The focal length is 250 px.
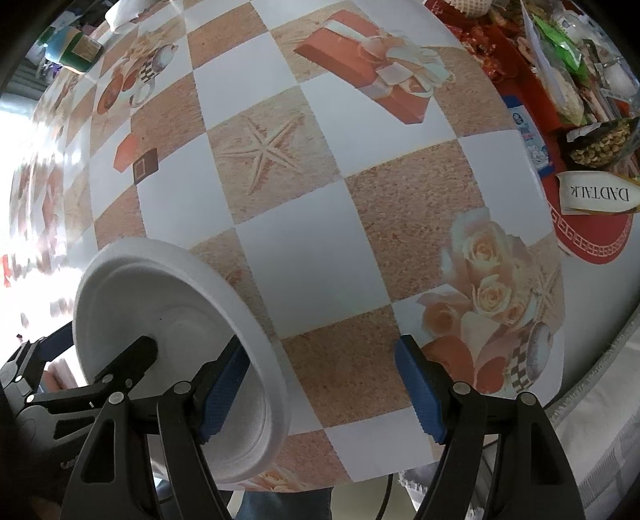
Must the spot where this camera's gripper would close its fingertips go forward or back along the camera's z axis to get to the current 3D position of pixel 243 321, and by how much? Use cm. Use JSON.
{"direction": "back", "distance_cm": 3.9}

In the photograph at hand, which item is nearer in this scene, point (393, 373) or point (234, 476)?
point (234, 476)

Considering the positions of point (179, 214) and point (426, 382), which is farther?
point (179, 214)

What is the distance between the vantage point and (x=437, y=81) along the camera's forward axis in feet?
0.364

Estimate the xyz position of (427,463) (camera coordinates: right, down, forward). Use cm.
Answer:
(8.5, 15.5, 14.5)

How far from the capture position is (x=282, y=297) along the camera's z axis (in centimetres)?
14.2

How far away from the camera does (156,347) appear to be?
5.76 inches

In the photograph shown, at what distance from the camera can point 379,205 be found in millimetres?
129

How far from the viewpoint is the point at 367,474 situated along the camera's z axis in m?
0.152

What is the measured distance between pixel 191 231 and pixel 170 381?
11.5 cm

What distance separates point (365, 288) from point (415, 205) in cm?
5.4

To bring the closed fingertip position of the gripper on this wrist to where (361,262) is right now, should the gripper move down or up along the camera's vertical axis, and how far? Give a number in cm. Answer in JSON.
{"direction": "up", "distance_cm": 4.3}

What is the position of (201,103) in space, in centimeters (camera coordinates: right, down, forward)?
(-9.0, -12.6, 13.3)

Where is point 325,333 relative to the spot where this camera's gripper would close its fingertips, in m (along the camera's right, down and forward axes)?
(0.000, -0.002, 0.012)

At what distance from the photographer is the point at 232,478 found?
0.320 feet

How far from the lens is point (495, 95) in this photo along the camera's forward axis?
106 millimetres

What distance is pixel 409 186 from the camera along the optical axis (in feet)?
0.409

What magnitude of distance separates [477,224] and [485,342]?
0.073 meters

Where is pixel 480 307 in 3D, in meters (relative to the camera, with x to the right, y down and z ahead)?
(0.094, 0.020, 0.126)

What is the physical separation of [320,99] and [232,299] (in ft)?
0.414

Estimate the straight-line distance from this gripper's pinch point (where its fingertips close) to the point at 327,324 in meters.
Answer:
0.014

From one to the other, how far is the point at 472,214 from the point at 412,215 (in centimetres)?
3.7

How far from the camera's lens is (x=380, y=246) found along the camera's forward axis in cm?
13.2

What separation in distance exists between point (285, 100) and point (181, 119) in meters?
0.084
